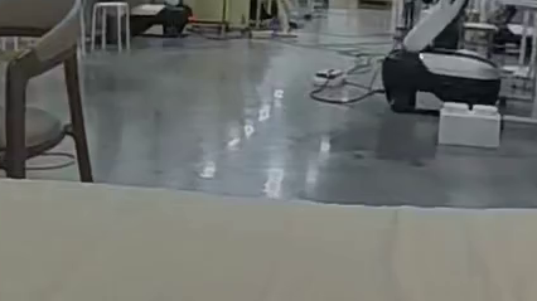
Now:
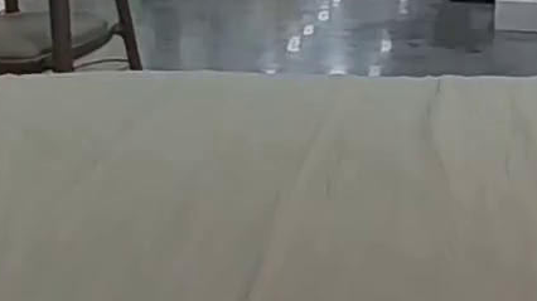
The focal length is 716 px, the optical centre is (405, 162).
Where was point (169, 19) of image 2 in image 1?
[113, 113]
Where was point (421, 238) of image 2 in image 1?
out of view
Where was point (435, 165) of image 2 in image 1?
out of view
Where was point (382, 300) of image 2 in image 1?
out of view
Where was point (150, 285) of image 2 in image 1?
out of view
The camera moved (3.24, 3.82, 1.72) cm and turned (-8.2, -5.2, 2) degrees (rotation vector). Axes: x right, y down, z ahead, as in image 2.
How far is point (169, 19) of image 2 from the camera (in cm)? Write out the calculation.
Same point in image 1: (113, 113)
Lens distortion: too large to triangulate
Depth by eye ~ 403.7 cm
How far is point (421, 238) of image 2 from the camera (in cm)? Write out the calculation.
Same point in image 1: out of view, so can't triangulate
Depth by eye ~ 59.4 cm
